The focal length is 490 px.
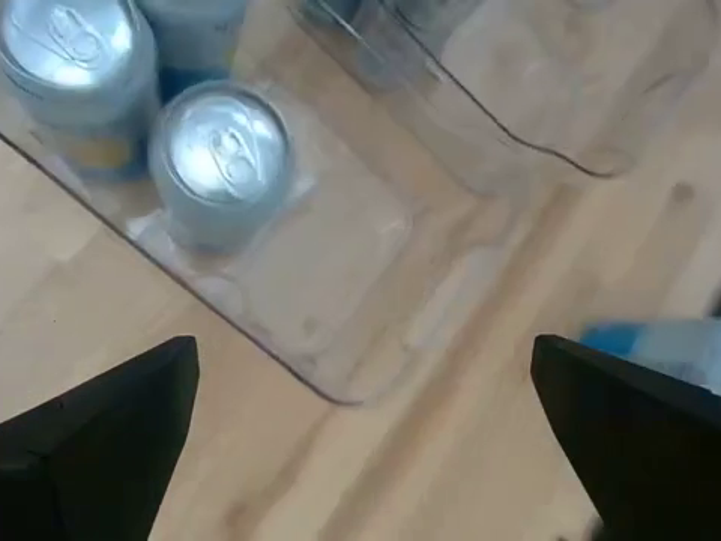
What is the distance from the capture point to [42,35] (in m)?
0.169

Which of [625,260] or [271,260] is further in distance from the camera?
[625,260]

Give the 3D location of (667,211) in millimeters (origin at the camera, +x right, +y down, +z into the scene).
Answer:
(276, -53, 461)

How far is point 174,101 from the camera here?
19.0 cm

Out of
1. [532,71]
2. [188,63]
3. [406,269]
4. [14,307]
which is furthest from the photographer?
[532,71]

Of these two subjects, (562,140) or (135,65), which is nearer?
(135,65)

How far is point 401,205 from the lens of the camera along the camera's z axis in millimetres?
364

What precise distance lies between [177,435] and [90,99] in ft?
0.466

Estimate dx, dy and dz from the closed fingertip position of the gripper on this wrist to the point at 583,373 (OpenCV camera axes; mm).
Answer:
(39, -1, -19)

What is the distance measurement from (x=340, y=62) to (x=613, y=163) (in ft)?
0.842

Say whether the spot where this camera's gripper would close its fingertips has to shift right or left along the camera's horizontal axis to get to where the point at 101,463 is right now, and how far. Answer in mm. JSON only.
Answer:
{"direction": "left", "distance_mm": 40}

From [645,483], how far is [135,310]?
28.2 cm

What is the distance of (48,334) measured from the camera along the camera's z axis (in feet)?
0.895

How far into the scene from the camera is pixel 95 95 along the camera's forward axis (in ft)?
0.582

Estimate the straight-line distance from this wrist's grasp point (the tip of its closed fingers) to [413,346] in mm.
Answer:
254

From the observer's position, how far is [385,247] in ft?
1.169

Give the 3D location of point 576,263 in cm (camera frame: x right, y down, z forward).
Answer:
(17.7, -0.5, 41.8)

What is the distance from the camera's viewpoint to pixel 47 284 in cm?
27.5

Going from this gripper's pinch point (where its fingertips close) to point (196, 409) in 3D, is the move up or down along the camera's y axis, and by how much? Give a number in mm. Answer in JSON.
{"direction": "down", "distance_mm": 69}

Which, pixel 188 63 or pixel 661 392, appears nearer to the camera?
pixel 661 392

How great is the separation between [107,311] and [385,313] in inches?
7.29

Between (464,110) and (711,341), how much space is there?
0.747ft

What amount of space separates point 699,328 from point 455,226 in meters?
0.170

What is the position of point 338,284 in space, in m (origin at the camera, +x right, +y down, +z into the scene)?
(-0.016, 0.010, 0.341)

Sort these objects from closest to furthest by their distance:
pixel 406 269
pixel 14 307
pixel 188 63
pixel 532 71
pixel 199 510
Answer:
1. pixel 188 63
2. pixel 14 307
3. pixel 199 510
4. pixel 406 269
5. pixel 532 71

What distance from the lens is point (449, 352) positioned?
1.212 feet

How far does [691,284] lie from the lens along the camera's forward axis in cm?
46.5
